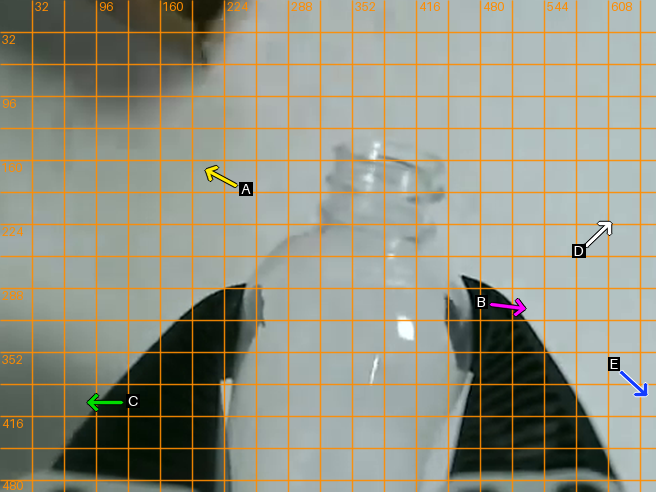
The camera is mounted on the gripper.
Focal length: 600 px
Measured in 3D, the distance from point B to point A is 14.3 cm.
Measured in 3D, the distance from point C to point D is 22.3 cm.
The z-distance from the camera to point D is 25.9 cm.
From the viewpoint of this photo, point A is 23.3 cm away.
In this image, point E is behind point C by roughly 3.6 cm.
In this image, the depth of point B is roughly 25.6 cm.
